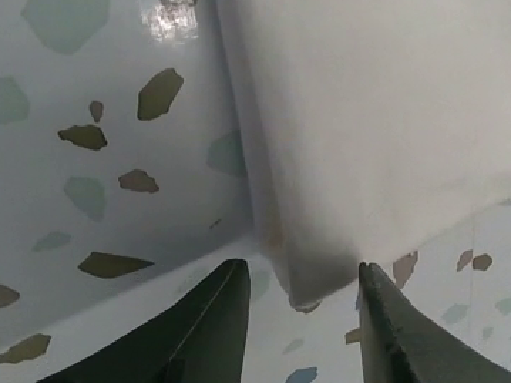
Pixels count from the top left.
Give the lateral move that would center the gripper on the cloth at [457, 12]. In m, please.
Right 0.040 m.
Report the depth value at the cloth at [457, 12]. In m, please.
Approx. 0.140 m.
